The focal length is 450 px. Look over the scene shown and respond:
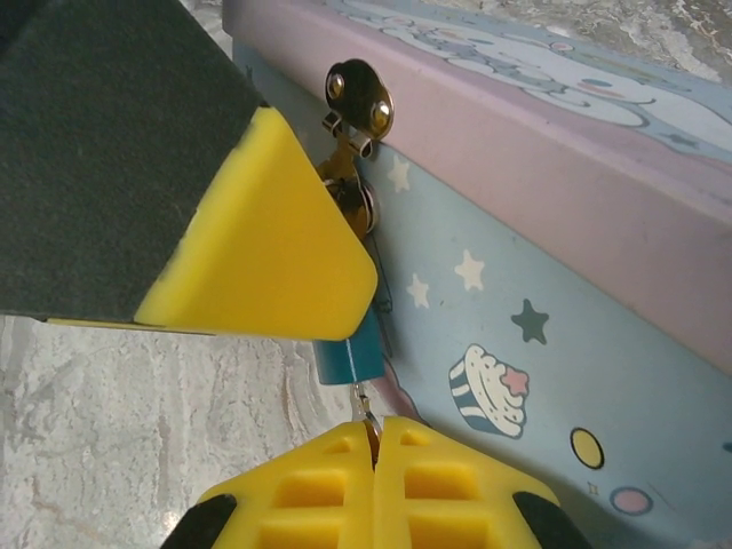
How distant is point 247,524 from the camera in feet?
0.19

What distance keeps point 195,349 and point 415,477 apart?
163 mm

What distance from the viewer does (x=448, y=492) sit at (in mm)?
73

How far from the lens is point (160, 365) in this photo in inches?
8.19

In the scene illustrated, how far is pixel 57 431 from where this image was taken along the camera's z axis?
20.1 centimetres

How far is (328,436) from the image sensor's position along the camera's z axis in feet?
0.27

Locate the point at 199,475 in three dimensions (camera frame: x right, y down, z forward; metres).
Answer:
(-0.067, 0.080, 0.176)

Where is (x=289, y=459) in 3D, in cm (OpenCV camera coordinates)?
(-1.3, 3.1, 7.5)

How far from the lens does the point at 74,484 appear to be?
0.607 feet

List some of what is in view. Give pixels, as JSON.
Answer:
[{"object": "thin key", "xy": [365, 405]}, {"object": "small teal padlock", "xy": [348, 357]}]

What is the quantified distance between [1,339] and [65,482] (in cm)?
10.3

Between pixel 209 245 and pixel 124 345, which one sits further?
pixel 124 345

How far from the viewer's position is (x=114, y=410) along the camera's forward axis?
0.20m

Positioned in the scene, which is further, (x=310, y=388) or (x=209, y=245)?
(x=310, y=388)

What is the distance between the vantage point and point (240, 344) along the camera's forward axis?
20.5 centimetres

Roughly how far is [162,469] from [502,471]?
0.16 meters

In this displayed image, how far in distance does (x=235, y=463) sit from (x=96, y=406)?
79 mm

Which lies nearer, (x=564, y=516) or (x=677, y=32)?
(x=564, y=516)
